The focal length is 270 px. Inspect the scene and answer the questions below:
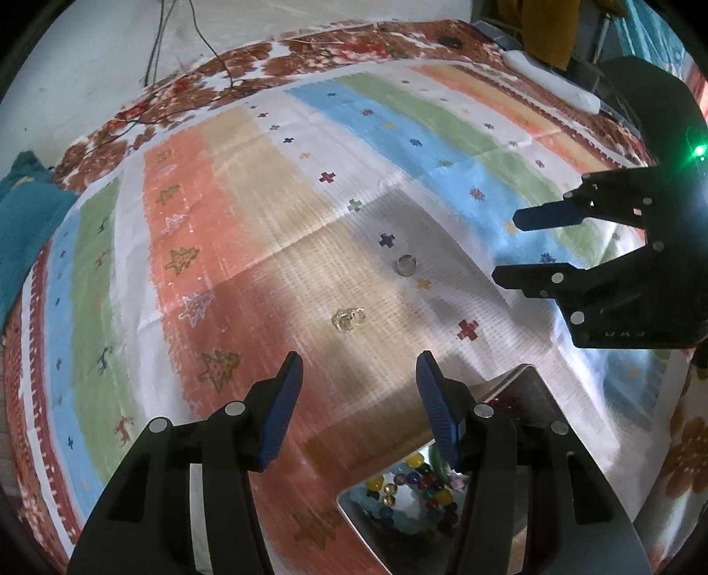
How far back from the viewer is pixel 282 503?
14.7 cm

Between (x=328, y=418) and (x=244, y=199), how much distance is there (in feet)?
0.827

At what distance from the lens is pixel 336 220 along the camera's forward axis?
0.879ft

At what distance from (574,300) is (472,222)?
18.7cm

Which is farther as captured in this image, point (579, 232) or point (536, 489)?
point (579, 232)

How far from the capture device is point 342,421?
0.599 ft

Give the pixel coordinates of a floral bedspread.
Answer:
[265,61]

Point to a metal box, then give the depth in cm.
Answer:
(537,389), 13.7 cm

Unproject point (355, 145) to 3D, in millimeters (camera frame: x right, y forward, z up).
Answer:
(-5, 328, 196)

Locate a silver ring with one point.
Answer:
(406,265)

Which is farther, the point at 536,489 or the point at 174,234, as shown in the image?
the point at 174,234

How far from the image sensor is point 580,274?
3.90 inches

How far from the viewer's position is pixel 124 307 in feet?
0.717

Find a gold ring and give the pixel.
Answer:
(349, 319)

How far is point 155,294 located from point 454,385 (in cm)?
28.3

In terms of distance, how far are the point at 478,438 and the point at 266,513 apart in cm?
17.3

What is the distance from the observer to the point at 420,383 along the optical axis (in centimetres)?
11.0

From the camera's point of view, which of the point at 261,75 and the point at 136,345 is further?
the point at 261,75

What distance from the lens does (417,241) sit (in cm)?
25.5

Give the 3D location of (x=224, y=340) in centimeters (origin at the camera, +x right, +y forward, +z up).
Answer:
(-11.5, 20.9, -4.1)

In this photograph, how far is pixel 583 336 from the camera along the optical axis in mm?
88
